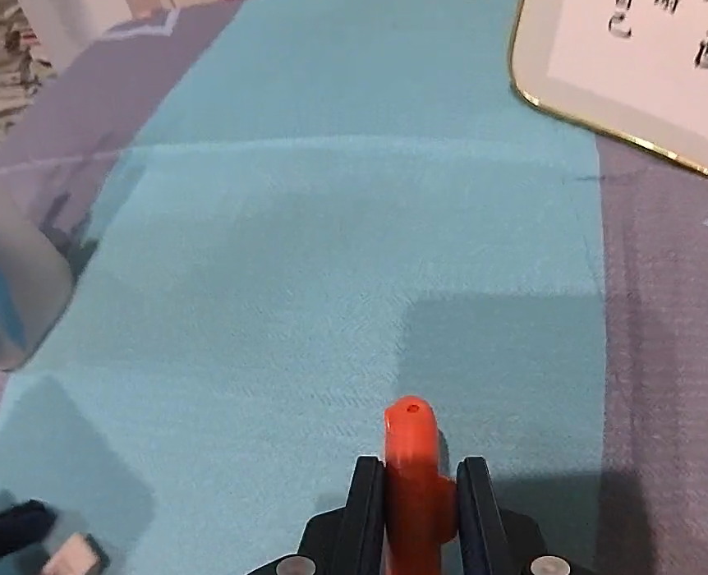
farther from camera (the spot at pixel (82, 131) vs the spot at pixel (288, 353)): The spot at pixel (82, 131).
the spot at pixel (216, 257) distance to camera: 20.9 centimeters.
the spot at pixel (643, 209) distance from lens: 18.5 centimeters.
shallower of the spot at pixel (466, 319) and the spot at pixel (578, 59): The spot at pixel (466, 319).
